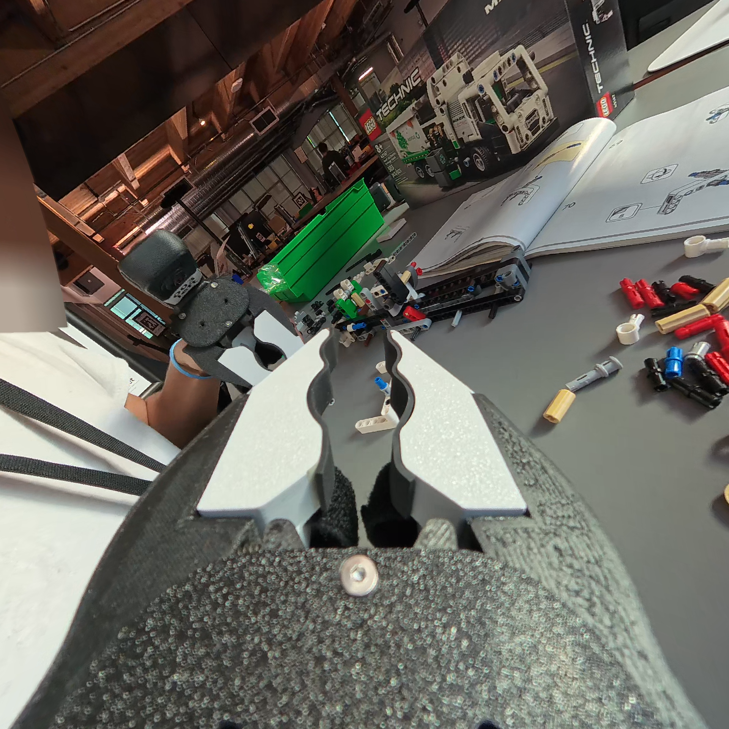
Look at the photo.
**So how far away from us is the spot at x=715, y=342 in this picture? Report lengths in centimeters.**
The spot at x=715, y=342 sits about 12.9 centimeters away.

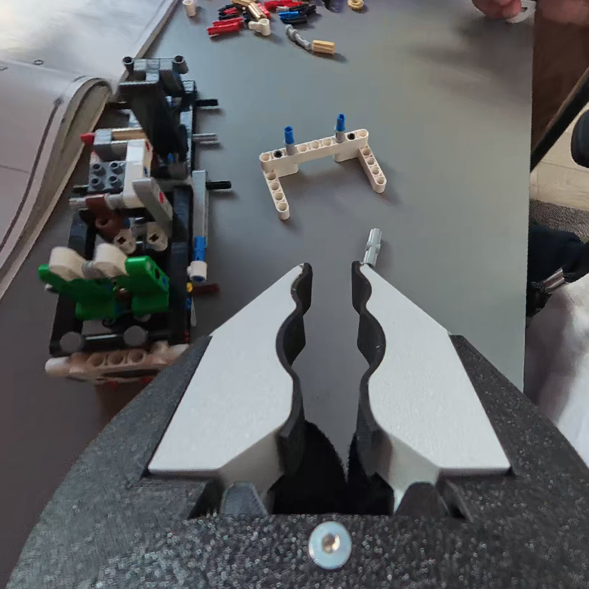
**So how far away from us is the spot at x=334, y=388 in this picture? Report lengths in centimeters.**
The spot at x=334, y=388 sits about 17.5 centimeters away.

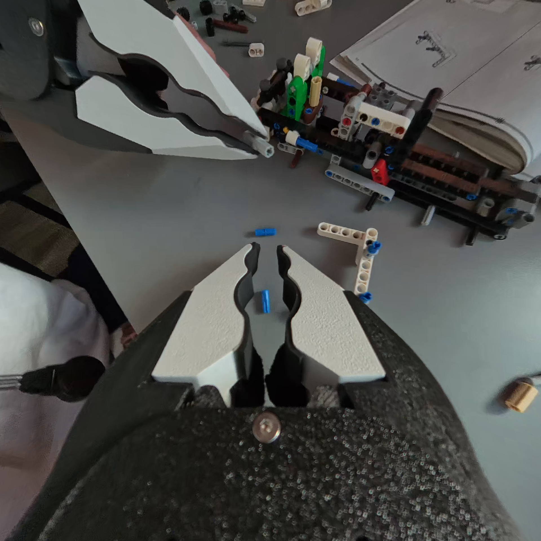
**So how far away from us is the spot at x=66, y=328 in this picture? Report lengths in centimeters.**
The spot at x=66, y=328 sits about 22.9 centimeters away.

